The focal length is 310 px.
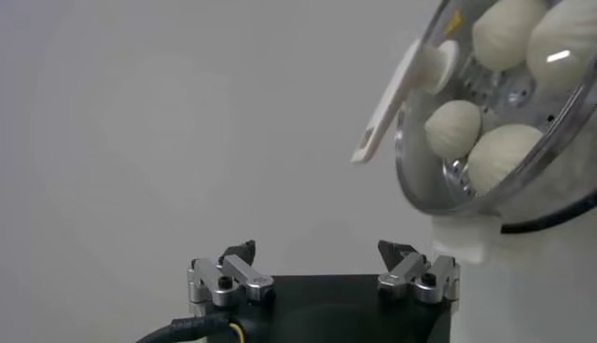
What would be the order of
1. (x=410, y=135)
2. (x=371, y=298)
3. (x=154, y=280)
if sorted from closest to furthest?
(x=371, y=298)
(x=410, y=135)
(x=154, y=280)

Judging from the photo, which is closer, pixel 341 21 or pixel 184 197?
pixel 184 197

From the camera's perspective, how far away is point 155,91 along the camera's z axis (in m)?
0.546

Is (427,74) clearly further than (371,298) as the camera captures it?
Yes

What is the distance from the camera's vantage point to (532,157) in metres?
0.200

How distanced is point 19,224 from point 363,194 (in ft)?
1.974

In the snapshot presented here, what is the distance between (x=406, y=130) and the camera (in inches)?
17.40

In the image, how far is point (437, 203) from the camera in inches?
14.51

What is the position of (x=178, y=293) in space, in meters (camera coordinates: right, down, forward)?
(-0.221, 0.213, 0.547)

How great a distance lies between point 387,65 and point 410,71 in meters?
0.341

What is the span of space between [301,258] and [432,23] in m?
0.433

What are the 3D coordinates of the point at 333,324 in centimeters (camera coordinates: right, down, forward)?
(1.4, 6.6, 13.4)

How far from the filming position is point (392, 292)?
0.154 m

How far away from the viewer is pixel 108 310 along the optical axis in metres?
0.531

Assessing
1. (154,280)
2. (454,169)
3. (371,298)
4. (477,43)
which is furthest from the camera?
(154,280)

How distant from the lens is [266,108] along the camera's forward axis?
1.879 feet

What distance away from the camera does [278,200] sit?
1.877 feet

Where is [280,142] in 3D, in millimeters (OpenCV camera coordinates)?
(-40, -60, 575)

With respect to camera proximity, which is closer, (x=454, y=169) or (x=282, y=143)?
(x=454, y=169)

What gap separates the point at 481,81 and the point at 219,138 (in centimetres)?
42.1

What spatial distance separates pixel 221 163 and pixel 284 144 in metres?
0.120

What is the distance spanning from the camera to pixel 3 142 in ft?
1.673

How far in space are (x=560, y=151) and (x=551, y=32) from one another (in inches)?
4.56
